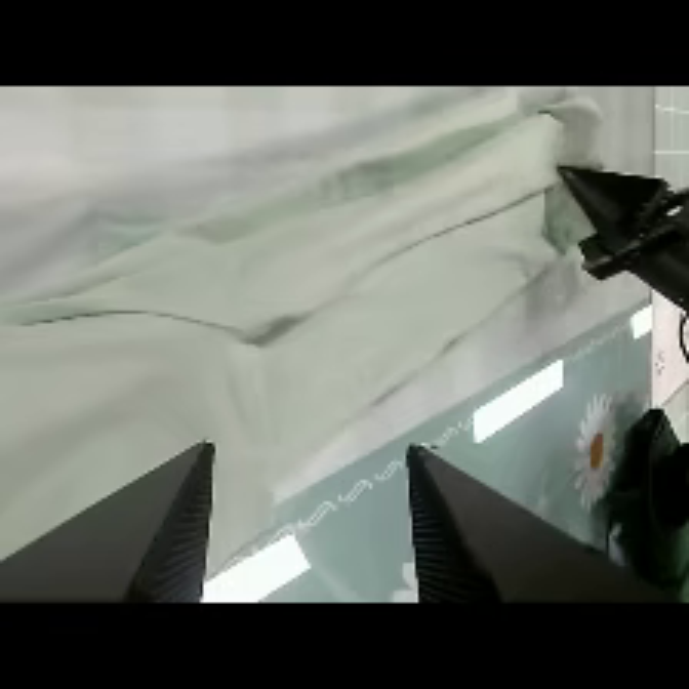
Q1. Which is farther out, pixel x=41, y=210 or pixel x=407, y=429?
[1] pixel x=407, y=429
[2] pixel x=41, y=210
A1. 1

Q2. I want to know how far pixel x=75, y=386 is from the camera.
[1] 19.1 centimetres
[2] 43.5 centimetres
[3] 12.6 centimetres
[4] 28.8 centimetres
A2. 4

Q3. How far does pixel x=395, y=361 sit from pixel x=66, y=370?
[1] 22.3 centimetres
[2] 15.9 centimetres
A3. 1

